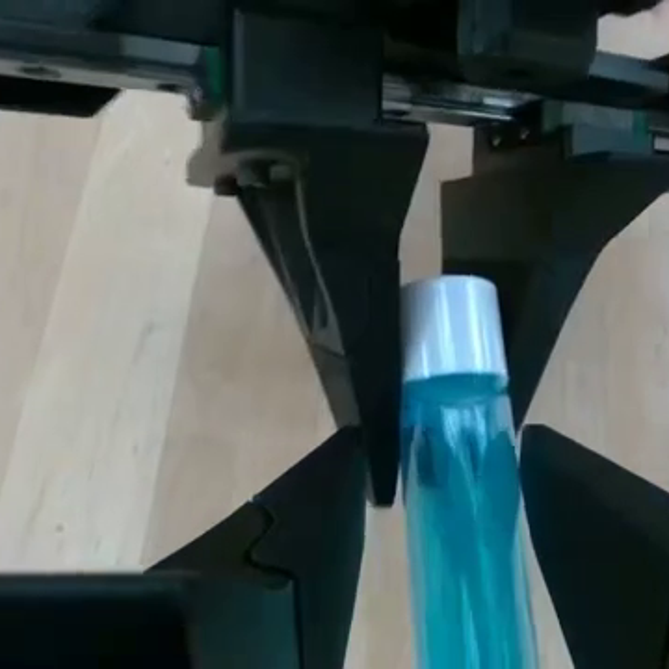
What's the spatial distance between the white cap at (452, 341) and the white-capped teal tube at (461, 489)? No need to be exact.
Roughly 26 mm
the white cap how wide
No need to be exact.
Roughly 19 mm
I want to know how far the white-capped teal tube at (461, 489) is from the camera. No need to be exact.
Roughly 101 mm
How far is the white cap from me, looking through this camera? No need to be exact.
Roughly 109 mm
